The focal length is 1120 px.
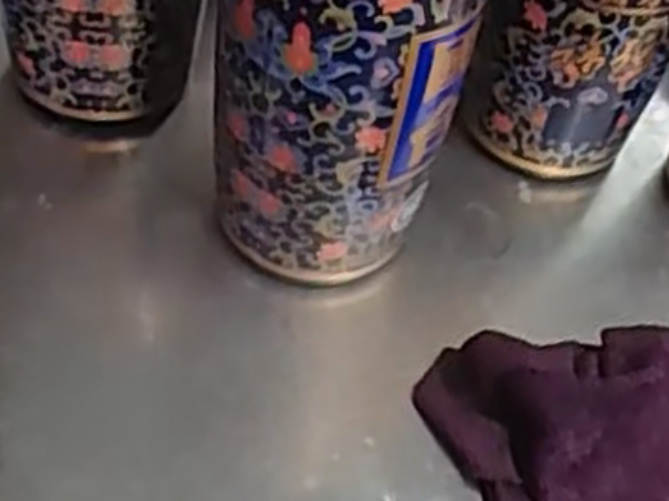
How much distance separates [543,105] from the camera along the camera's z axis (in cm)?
43.3

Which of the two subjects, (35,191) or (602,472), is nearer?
(602,472)

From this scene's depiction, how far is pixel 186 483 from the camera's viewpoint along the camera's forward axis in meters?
0.36

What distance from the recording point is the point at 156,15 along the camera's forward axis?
0.41m

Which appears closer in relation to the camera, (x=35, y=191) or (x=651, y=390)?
(x=651, y=390)

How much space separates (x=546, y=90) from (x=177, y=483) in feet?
0.65

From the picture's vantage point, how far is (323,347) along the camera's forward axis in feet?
1.33

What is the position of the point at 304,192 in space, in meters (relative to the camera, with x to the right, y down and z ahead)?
(-0.010, -0.019, 0.372)

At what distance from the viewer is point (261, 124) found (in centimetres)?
36.0

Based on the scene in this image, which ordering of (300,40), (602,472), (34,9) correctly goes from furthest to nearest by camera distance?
1. (34,9)
2. (602,472)
3. (300,40)

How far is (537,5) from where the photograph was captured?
1.325 feet

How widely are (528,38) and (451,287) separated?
0.323ft

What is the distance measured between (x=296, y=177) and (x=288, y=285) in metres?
0.06

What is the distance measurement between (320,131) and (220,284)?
0.313ft

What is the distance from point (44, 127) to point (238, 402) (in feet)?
0.48

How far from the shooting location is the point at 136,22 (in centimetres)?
40.8

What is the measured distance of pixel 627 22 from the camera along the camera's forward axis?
1.308ft

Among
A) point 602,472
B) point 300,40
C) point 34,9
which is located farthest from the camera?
point 34,9

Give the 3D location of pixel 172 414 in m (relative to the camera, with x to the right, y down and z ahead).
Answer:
(-0.053, 0.053, 0.377)

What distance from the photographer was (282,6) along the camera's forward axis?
32.0cm

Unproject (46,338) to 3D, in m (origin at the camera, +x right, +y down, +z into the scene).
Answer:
(-0.097, 0.029, 0.390)

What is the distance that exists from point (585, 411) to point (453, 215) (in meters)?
0.12
